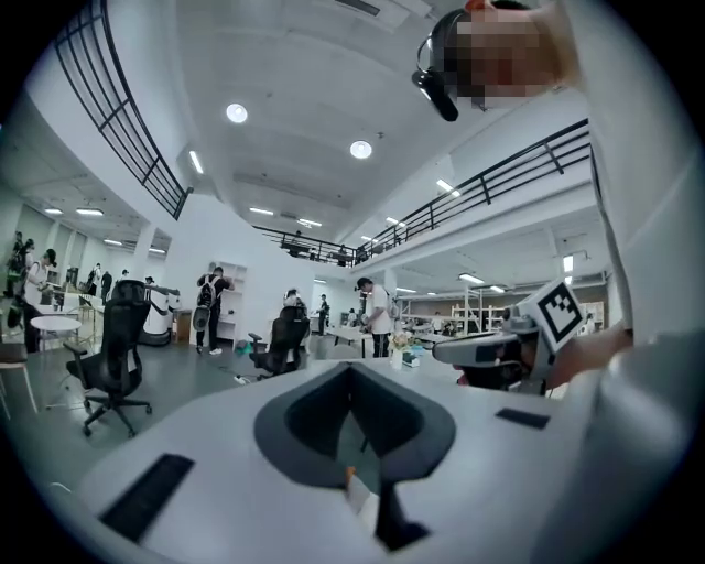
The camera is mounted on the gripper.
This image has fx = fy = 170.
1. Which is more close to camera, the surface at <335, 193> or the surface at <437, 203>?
surface at <437, 203>
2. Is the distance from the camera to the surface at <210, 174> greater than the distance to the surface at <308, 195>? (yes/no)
no
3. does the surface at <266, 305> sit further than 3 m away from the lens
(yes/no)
yes
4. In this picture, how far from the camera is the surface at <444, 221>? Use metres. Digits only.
3.18
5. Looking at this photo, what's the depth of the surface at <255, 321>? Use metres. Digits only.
3.56
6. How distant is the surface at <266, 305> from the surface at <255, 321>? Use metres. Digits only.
0.45
